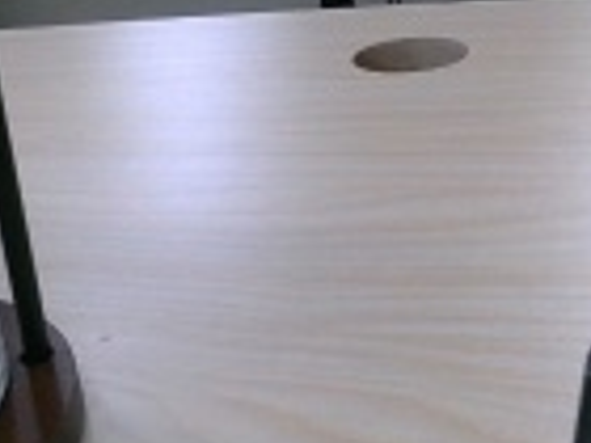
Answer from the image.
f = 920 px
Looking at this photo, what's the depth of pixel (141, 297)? approx. 26.0 centimetres
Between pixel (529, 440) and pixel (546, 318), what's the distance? approx. 4.8 centimetres
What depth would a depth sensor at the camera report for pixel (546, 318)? approx. 23.7 centimetres
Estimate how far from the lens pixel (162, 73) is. approx. 44.7 centimetres
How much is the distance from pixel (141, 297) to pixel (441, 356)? approx. 8.6 centimetres
